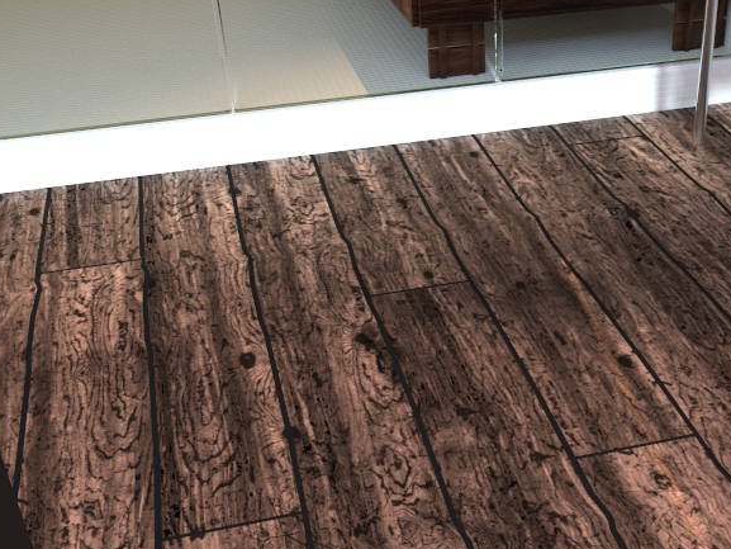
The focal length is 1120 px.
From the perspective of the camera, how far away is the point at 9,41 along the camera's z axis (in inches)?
103

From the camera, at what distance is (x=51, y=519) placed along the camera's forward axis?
1.75 m

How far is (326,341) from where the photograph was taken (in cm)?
211

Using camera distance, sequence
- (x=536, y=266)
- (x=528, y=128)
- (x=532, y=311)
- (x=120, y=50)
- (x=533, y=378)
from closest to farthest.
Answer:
(x=533, y=378) → (x=532, y=311) → (x=536, y=266) → (x=120, y=50) → (x=528, y=128)

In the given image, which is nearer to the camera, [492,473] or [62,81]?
[492,473]

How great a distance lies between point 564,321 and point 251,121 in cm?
106

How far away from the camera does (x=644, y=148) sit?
2784 mm

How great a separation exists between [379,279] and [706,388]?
28.0 inches

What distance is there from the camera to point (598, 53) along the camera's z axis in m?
2.90

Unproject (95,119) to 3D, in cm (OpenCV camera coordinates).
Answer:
(-64, -37, 276)

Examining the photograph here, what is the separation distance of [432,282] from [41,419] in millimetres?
780

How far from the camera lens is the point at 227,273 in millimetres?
2366

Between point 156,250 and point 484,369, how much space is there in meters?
0.85

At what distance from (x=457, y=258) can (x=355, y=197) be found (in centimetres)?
39

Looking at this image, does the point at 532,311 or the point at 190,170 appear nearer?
the point at 532,311

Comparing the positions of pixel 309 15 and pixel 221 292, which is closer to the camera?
pixel 221 292

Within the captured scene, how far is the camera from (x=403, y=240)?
8.01 feet

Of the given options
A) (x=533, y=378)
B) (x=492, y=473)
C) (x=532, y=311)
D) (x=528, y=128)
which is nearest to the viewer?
(x=492, y=473)

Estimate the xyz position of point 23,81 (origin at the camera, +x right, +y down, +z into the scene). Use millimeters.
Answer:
(-787, -447, 2675)

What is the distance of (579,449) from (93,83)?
1.53m

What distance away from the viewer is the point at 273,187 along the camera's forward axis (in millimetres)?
2723

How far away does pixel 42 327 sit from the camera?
2.23 m

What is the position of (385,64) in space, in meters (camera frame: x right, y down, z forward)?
(0.05, -0.53, 2.81)
